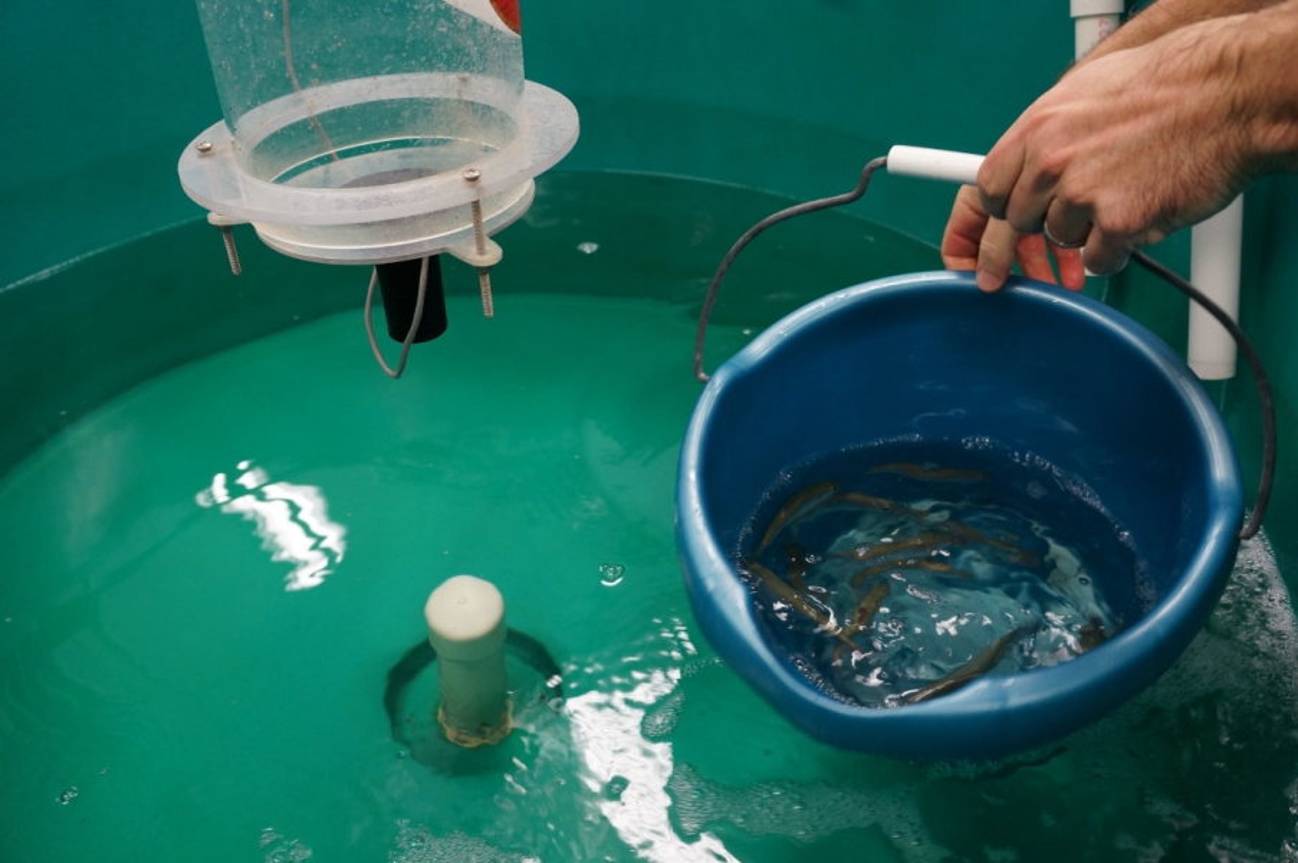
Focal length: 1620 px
The breadth of the white pipe cap at column 466, row 619 is about 5.0 cm.
Along the camera's viewing axis, the white pipe cap at column 466, row 619 is 94.1 cm out.
Taking its longest dimension, the threaded bolt at column 480, row 250 measures about 8.6 cm.
Width-wise, the threaded bolt at column 480, row 250 comes in at 0.5 cm.
